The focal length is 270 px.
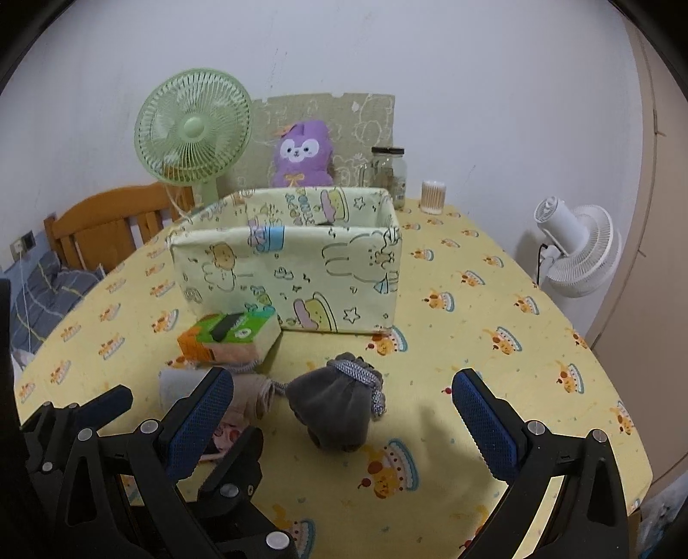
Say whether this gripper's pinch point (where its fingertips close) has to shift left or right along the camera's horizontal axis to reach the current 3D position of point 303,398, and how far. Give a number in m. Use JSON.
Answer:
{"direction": "left", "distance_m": 0.023}

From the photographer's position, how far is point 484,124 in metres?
0.519

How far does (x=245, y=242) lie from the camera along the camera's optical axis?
0.600ft

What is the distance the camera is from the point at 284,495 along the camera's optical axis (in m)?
0.117

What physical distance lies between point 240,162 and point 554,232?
83.5cm

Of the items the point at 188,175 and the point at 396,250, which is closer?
the point at 396,250

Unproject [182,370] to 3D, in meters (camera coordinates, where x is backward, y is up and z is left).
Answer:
(-0.160, -0.055, 0.114)

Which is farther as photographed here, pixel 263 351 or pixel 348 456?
pixel 263 351

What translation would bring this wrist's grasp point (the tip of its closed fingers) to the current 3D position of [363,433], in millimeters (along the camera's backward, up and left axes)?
(-2, -40, -11)

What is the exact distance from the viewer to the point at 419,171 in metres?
0.609

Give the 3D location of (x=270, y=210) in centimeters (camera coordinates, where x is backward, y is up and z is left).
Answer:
(-31.7, 10.8, 9.1)

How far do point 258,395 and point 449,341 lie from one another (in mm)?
166

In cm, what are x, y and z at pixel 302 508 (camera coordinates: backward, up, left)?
(-11.1, -11.9, 2.2)

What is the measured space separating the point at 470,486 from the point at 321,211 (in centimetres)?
31.2

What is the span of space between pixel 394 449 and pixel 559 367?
0.180m

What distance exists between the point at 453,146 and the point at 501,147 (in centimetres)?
15.2

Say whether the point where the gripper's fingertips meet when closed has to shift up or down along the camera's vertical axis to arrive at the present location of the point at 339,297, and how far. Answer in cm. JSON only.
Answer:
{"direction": "up", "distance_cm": 3.4}

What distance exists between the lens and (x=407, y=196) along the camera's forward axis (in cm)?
64.5

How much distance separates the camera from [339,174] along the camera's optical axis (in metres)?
0.623

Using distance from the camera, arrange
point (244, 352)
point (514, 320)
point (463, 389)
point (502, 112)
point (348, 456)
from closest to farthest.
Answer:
point (463, 389) → point (348, 456) → point (244, 352) → point (514, 320) → point (502, 112)

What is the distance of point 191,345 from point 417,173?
63.9 centimetres

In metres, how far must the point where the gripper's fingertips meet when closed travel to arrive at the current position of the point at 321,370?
0.033

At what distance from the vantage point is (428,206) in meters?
0.550

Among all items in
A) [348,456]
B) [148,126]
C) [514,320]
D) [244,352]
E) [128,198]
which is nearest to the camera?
[348,456]

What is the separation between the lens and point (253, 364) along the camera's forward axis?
0.175 metres

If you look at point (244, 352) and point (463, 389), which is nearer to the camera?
point (463, 389)

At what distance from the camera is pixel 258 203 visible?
31.4 centimetres
